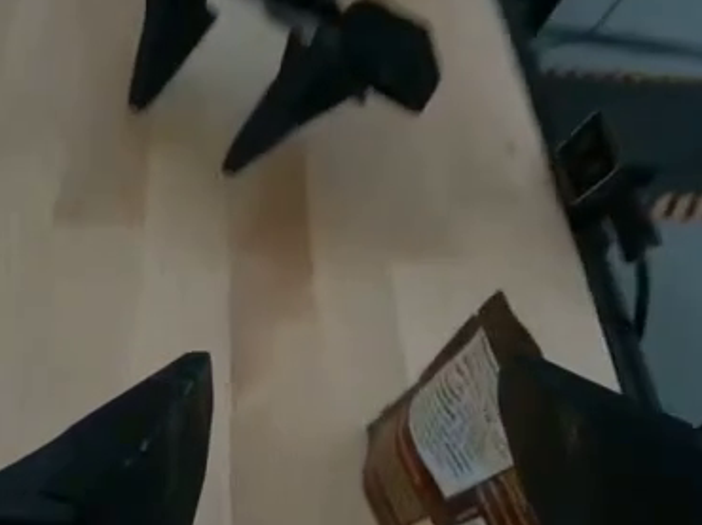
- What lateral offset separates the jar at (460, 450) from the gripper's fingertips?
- right 42 mm
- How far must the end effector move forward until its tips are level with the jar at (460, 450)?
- 77 mm
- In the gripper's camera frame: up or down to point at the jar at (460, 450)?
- down
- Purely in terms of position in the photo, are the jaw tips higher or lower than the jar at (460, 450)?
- higher
